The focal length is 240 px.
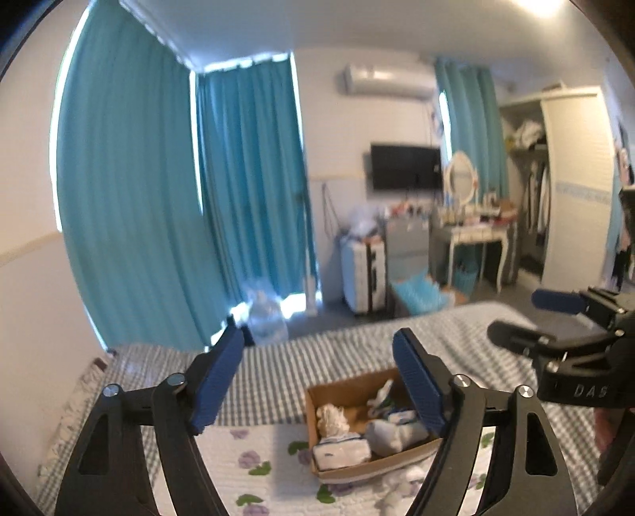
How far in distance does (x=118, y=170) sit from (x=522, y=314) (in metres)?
2.993

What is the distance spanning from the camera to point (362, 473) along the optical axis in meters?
0.284

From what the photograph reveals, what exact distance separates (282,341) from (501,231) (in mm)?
2207

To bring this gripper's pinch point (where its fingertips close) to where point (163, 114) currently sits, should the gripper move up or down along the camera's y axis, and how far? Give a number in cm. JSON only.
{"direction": "up", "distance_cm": 107.4}

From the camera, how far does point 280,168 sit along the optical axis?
6.724 feet

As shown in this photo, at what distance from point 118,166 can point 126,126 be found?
0.252m

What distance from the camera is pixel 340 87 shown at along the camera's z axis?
1782mm

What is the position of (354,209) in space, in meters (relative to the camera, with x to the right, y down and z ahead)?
(0.345, -0.498, 2.079)

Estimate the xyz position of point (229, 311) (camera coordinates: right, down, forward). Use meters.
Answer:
(-0.802, 0.425, 2.204)

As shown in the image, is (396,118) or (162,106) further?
(396,118)

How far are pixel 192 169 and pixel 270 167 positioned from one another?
0.686 metres

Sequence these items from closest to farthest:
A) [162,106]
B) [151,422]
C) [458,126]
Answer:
[151,422], [162,106], [458,126]

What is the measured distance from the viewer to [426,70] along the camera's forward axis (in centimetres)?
171.4

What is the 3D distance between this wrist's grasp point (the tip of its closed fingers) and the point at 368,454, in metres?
0.312

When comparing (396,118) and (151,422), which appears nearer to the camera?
(151,422)

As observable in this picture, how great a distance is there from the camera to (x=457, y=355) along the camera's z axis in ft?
1.857

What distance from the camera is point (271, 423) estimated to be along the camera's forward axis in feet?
1.491

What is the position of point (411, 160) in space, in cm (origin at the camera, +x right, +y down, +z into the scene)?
(88.4, -96.4, 195.8)

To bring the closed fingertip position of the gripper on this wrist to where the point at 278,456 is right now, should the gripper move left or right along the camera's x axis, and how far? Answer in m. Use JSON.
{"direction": "left", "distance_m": 0.073}

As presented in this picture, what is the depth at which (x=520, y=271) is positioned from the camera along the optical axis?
206.3cm

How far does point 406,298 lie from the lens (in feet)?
5.308

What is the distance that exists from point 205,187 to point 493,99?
3179mm

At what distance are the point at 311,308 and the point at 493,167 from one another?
96.68 inches

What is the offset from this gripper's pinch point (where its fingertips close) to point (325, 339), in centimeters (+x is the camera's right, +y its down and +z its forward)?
(3.1, 17.6, 55.9)

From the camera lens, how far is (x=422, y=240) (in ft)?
6.129

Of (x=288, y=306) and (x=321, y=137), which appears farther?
(x=288, y=306)

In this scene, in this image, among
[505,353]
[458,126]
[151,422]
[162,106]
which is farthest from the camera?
[458,126]
